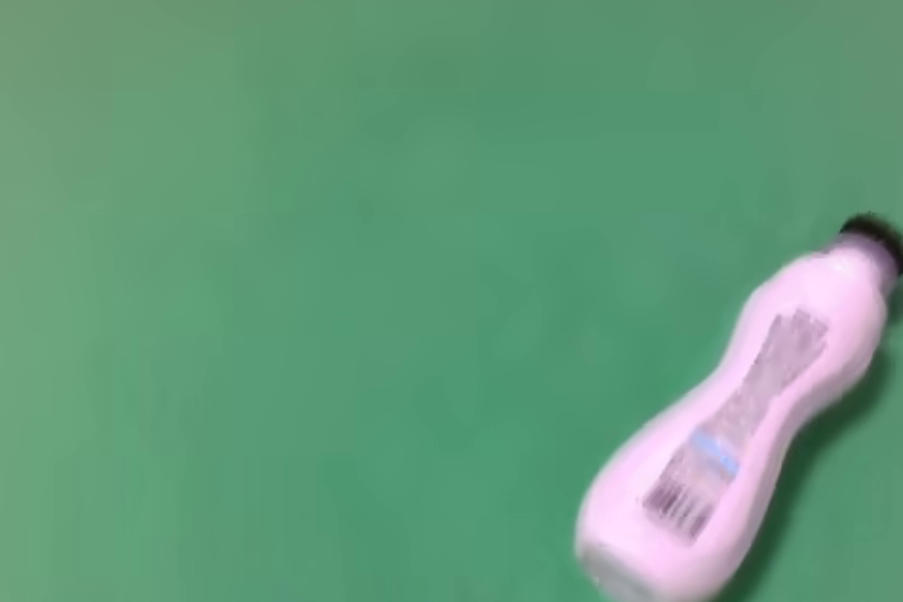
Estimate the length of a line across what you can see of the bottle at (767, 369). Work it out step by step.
Real size ≈ 14.6 cm
Edges: (614, 601), (871, 215)
Size in pixels = sqrt((871 - 614)^2 + (601 - 215)^2) = 464 px
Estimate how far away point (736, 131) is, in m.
0.41
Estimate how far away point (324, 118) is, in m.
0.40
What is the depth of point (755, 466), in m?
0.33
